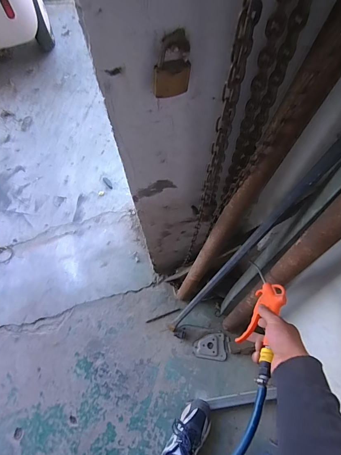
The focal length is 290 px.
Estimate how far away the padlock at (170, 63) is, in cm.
37.4
